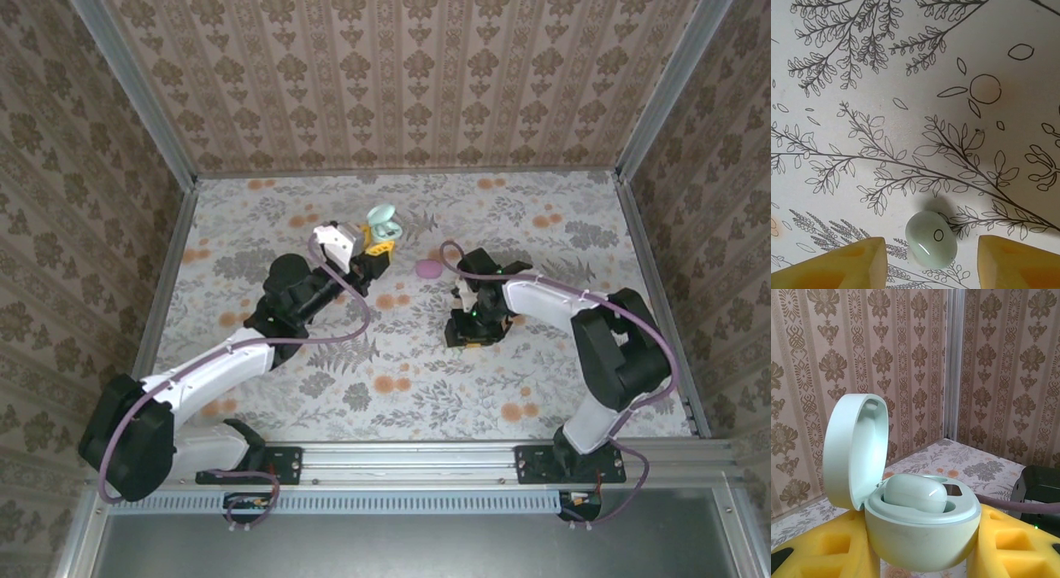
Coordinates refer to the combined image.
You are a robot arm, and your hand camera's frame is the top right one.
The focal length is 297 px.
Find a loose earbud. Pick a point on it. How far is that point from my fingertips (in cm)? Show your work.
Where the fingertips would meet: at (932, 250), depth ≈ 9.3 cm
Loose earbud: at (930, 238), depth ≈ 10.0 cm
Ahead = object depth − fingertip depth = 10.0 − 9.3 = 0.7 cm
Right of the fingertips ≈ -0.1 cm
Down from the fingertips ≈ -0.1 cm
Distance = √(ahead² + right² + down²) = √(0.7² + (-0.1)² + (-0.1)²) = 0.7 cm
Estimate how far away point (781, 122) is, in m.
0.12
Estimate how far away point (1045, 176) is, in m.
0.09
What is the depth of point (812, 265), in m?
0.07
